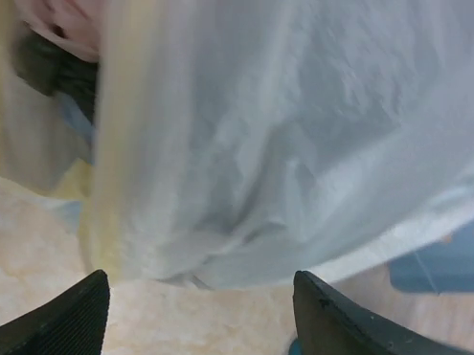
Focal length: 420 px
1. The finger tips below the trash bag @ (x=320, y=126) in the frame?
Yes.
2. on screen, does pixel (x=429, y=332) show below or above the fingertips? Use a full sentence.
In the photo, pixel (x=429, y=332) is below the fingertips.
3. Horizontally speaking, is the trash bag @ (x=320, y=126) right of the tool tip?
yes
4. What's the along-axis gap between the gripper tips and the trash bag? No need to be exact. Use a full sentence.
Only counting the approach direction, the trash bag is forward of the fingertip plane by 6 cm.
